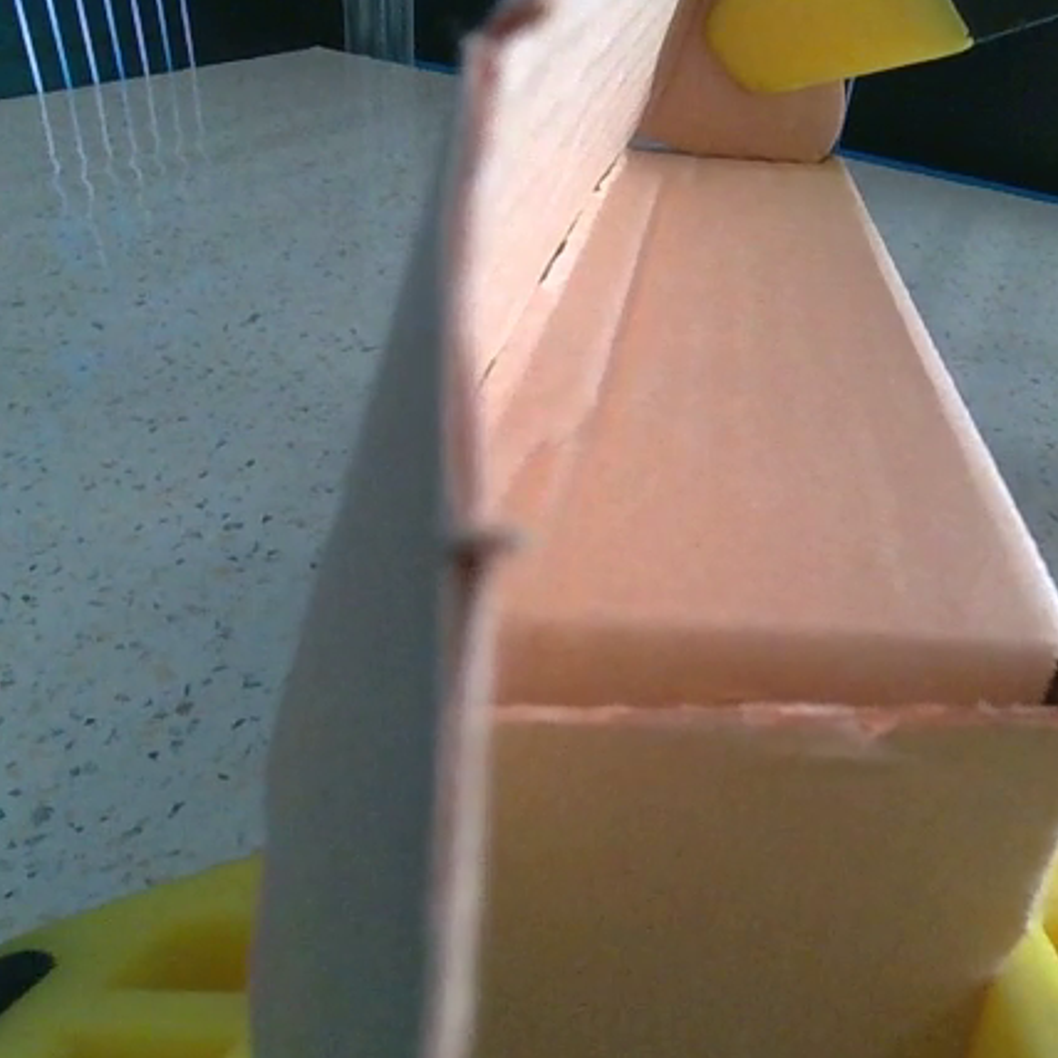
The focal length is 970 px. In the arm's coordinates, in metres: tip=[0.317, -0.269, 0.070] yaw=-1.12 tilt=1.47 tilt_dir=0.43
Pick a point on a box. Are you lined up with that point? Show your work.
Box: at (771, 410)
Where the gripper would land if lowered straight down: (659, 861)
Offset right in the picture ≈ 0.003 m
Offset up in the picture ≈ 0.006 m
Picture right, in the arm's axes = (cos(yaw), sin(yaw)) = (cos(-1.12), sin(-1.12)) = (0.436, -0.900)
Picture up, in the arm's axes = (-sin(yaw), cos(yaw)) = (0.900, 0.436)
Move = offset right × picture right + offset up × picture up = 0.003 × (0.436, -0.900) + 0.006 × (0.900, 0.436) = (0.007, 0.000) m
Goal = tip + move = (0.317, -0.269) + (0.007, 0.000) = (0.324, -0.269) m
Length of the move = √(0.007² + 0.000²) = 0.007 m
Lined up (within 0.02 m)? 0.007 < 0.02, so yes
